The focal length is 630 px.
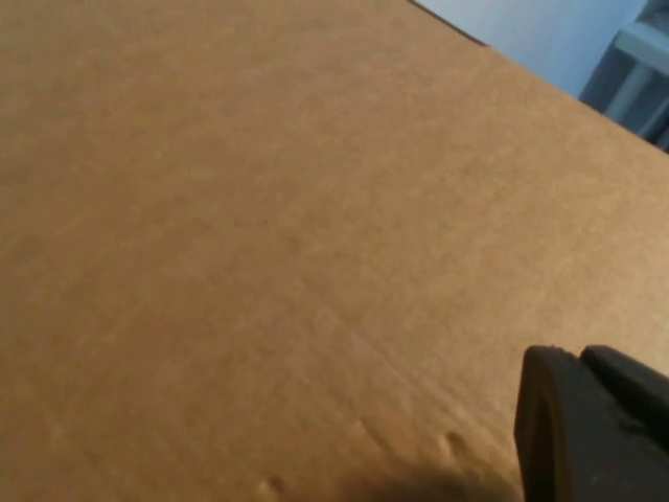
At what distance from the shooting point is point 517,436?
118 millimetres

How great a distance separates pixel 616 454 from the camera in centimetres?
7.6

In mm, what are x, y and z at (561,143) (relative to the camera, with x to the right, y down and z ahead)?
(102, -50, 279)

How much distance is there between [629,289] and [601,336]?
0.028 meters

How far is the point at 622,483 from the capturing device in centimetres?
6.8

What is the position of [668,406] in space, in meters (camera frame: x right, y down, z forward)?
(0.048, 0.021, 0.089)

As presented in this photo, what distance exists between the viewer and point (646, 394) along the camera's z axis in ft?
0.306

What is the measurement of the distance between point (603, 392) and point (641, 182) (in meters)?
0.207

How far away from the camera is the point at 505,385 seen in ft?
0.606

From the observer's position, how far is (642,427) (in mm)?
85

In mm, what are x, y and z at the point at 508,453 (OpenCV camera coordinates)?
(48, 52, 171)

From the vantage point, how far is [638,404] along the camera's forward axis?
0.091 meters

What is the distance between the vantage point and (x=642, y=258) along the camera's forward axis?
0.779 feet

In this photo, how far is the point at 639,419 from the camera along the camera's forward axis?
0.088m
